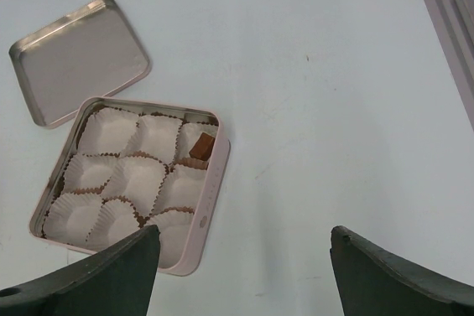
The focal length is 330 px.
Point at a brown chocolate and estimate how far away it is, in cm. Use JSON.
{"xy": [202, 150], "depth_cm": 38.3}
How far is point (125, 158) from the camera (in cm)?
38.7
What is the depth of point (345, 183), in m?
0.37
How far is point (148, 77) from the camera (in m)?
0.46
